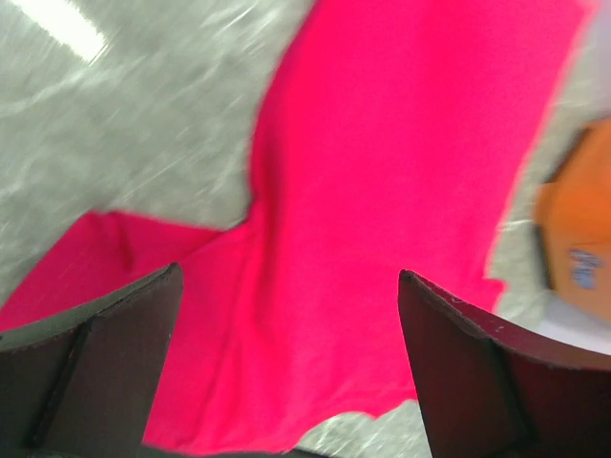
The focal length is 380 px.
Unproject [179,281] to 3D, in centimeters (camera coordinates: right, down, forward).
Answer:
(-5.0, 2.0, 14.9)

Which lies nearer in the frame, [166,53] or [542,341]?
[542,341]

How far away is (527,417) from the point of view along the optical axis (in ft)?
0.205

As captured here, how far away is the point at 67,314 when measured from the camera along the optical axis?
0.095 m

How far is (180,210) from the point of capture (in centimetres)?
26.5

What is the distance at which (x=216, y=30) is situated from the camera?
0.795ft

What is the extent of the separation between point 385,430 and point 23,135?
0.557 meters

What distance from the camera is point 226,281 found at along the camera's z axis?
30.6 centimetres

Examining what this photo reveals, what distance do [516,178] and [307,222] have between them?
386 millimetres

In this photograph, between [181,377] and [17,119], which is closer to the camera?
[17,119]

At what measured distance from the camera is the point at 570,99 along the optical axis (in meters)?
0.577

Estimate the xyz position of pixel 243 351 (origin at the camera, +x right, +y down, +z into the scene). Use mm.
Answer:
(-54, 109, 338)

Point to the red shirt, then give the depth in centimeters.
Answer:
(382, 191), 38.1 centimeters

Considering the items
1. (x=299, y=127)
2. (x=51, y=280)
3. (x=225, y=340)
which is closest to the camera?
(x=51, y=280)

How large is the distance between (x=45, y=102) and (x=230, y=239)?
147 millimetres

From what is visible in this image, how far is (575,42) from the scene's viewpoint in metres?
0.532

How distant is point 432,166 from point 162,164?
295 mm

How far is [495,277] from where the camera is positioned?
61.0 cm
